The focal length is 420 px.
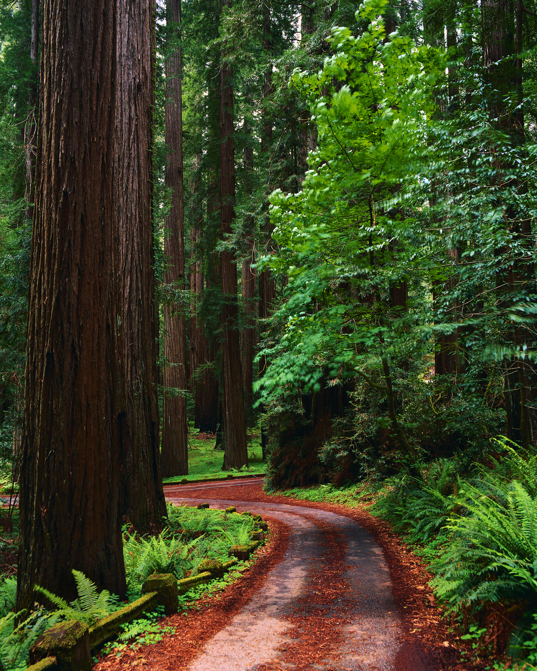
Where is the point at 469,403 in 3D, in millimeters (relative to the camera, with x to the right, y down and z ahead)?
(3537, 1202, 7414)

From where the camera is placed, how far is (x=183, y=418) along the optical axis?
16.5m

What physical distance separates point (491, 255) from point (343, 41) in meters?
3.94

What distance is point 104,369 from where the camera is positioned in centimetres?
407

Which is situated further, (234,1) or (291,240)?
(234,1)

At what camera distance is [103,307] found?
408 centimetres

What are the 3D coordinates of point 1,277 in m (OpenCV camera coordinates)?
(-5.22, -1.13, 8.27)

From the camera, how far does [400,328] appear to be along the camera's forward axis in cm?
617

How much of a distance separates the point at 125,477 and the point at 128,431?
2.23ft

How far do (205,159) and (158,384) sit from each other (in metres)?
13.6

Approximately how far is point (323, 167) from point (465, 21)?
362 centimetres

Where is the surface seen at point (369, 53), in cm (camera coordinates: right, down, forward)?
(161, -448, 672)

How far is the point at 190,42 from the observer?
1759 cm

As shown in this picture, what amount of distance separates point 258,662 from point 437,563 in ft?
7.89

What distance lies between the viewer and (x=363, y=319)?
709 cm

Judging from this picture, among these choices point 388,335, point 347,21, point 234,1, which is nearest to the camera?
point 388,335

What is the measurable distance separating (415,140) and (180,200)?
11881mm

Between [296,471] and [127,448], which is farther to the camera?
[296,471]

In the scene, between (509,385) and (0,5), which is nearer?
(509,385)

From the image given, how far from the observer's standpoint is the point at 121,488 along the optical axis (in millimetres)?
6332

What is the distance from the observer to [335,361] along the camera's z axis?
631 cm

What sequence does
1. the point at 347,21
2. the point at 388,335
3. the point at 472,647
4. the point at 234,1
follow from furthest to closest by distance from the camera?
the point at 234,1, the point at 347,21, the point at 388,335, the point at 472,647

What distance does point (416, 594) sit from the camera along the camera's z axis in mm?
4348
